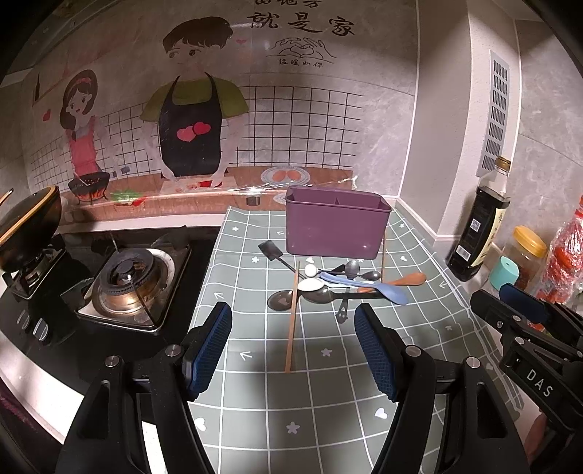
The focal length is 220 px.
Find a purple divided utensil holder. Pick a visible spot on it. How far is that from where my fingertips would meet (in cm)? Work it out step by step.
Where the fingertips would meet: pixel (291, 304), depth ≈ 13.1 cm
Purple divided utensil holder: pixel (327, 221), depth ≈ 38.1 cm
Forward = object depth − fingertip depth = 38.1 − 13.1 = 25.0 cm
Right of the fingertips ≈ 6.1 cm
Down from the fingertips ≈ -7.6 cm
Straight-line distance = √(forward² + right² + down²) = √(25.0² + 6.1² + (-7.6)²) = 26.8 cm
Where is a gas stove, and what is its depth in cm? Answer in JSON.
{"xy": [144, 292], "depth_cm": 29.8}
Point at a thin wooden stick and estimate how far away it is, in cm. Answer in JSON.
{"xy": [296, 275], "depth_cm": 36.9}
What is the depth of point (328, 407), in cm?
19.7
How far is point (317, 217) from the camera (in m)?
0.377
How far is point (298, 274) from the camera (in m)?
0.371
